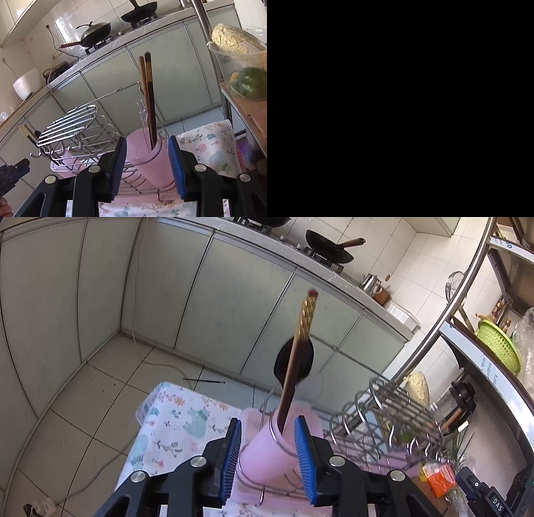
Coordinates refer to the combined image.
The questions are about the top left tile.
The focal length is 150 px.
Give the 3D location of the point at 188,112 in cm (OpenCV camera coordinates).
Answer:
(41.9, 3.0, 109.8)

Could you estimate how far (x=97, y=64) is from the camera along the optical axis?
0.98m

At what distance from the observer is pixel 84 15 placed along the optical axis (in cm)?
126.4

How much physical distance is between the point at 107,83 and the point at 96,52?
23.2 cm

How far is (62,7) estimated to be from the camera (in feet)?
4.01

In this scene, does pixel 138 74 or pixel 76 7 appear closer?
pixel 138 74

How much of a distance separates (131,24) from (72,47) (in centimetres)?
77.7

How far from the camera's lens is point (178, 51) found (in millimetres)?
854

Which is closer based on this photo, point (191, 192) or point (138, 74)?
point (191, 192)

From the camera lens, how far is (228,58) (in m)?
0.32

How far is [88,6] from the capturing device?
1.21m

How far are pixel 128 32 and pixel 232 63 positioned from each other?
681 millimetres

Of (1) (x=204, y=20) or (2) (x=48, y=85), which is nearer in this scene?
(1) (x=204, y=20)

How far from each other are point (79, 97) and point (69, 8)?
3.257 feet

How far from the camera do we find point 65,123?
0.23 m

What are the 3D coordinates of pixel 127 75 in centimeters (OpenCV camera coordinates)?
(-4.3, -21.9, 99.5)

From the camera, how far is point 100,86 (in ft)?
3.50
